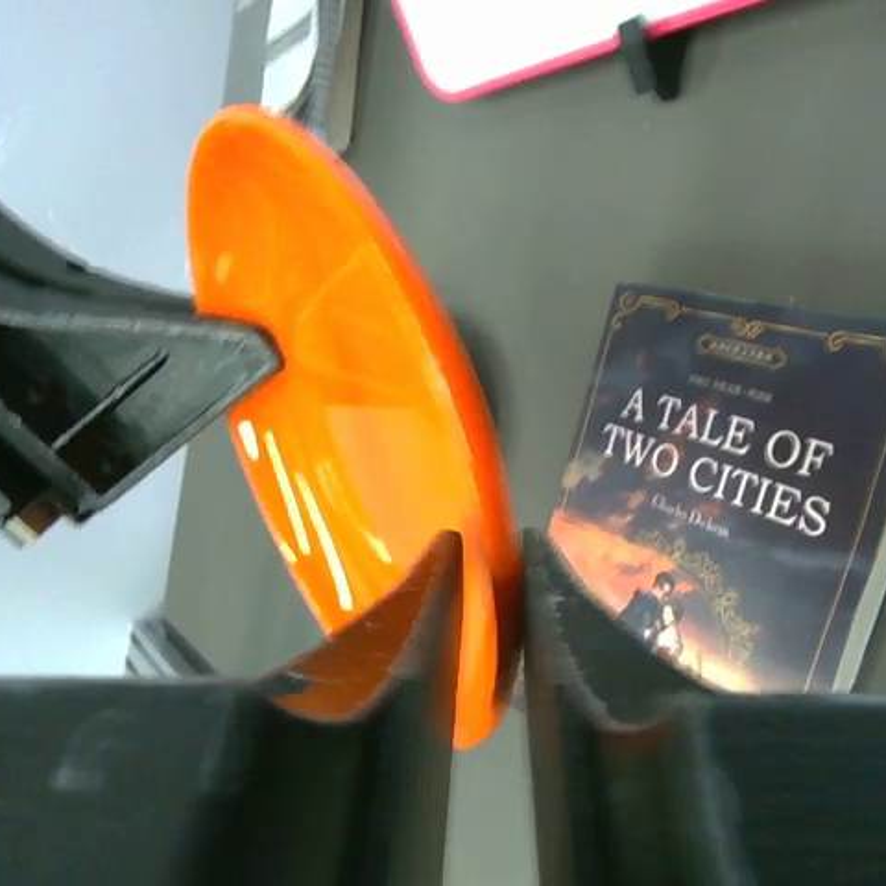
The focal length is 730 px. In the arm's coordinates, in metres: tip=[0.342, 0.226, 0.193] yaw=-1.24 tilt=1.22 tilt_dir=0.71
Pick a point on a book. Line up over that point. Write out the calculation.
Book: pixel (754, 451)
Where the gripper would land: (799, 564)
Gap right in the image ≈ -0.015 m
Gap up in the image ≈ 0.043 m
Image right, in the arm's axes = (cos(yaw), sin(yaw)) = (cos(-1.24), sin(-1.24)) = (0.325, -0.946)
Image up, in the arm's axes = (-sin(yaw), cos(yaw)) = (0.946, 0.325)
Move = gap right × image right + gap up × image up = -0.015 × (0.325, -0.946) + 0.043 × (0.946, 0.325) = (0.036, 0.028) m
New position = tip + move = (0.342, 0.226) + (0.036, 0.028) = (0.378, 0.254) m
Distance to move = √(0.036² + 0.028²) = 0.046 m
Lined up before the move (within 0.02 m)? 0.046 ≥ 0.02, so no
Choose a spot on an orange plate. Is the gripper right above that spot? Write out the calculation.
Orange plate: pixel (368, 443)
Where the gripper would land: (799, 564)
Gap right in the image ≈ -0.064 m
Gap up in the image ≈ 0.033 m
Image right, in the arm's axes = (cos(yaw), sin(yaw)) = (cos(-1.24), sin(-1.24)) = (0.325, -0.946)
Image up, in the arm's axes = (-sin(yaw), cos(yaw)) = (0.946, 0.325)
Move = gap right × image right + gap up × image up = -0.064 × (0.325, -0.946) + 0.033 × (0.946, 0.325) = (0.010, 0.071) m
New position = tip + move = (0.342, 0.226) + (0.010, 0.071) = (0.352, 0.297) m
Distance to move = √(0.010² + 0.071²) = 0.072 m
Lined up (within 0.02 m)? 0.072 ≥ 0.02, so no
